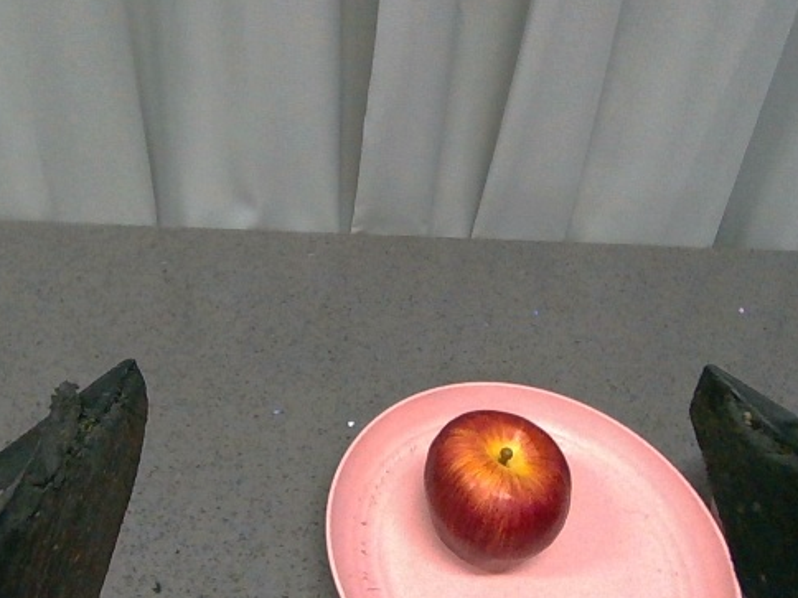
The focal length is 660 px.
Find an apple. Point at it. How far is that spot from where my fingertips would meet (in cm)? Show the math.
Where the fingertips would meet: at (420, 384), depth ≈ 10.2 cm
Apple: at (495, 470), depth ≈ 34.4 cm
Forward = object depth - fingertip depth = 34.4 - 10.2 = 24.2 cm
Right of the fingertips ≈ 6.4 cm
Down from the fingertips ≈ 8.9 cm
Distance = √(forward² + right² + down²) = √(24.2² + 6.4² + 8.9²) = 26.6 cm
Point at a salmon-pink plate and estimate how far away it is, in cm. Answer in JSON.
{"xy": [635, 577], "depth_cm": 37.0}
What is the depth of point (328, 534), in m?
0.35
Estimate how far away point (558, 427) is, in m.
0.45
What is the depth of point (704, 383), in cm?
9.8
